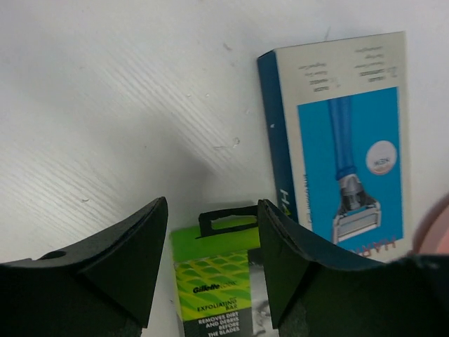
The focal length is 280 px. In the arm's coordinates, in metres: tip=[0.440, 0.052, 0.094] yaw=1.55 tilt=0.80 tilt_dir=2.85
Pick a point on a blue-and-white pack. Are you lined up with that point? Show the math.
Blue-and-white pack: pixel (334, 95)
Where the gripper would land, going straight down: (192, 181)
Error right in the image ≈ 0.102 m
Error up in the image ≈ 0.068 m
Image right, in the arm's axes = (cos(yaw), sin(yaw)) = (cos(1.55), sin(1.55)) = (0.021, 1.000)
Image up, in the arm's axes = (-sin(yaw), cos(yaw)) = (-1.000, 0.021)
Move = error right * image right + error up * image up = 0.102 * (0.021, 1.000) + 0.068 * (-1.000, 0.021) = (-0.066, 0.103) m
Target = tip + move = (0.440, 0.052) + (-0.066, 0.103) = (0.374, 0.155) m
Length of the move = sqrt((-0.066)^2 + 0.103^2) = 0.122 m
Lined up (within 0.02 m)? 0.122 >= 0.02, so no
